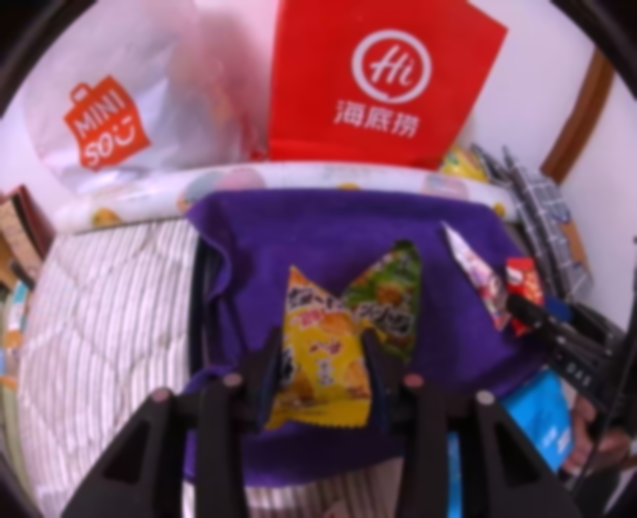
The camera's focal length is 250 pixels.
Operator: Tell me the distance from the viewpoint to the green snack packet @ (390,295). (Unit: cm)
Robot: 15.1
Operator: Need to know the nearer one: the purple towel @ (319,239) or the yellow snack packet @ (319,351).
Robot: yellow snack packet
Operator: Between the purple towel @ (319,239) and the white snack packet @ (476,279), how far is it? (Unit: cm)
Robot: 15.8
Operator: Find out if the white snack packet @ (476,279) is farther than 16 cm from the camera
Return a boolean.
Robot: true
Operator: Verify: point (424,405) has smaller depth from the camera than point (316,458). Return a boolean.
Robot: true
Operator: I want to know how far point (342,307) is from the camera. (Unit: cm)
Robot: 11.4
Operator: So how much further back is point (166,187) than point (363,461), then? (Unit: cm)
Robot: 7.7
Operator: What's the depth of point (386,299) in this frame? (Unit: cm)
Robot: 15.2
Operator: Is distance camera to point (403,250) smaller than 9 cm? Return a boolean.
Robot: false
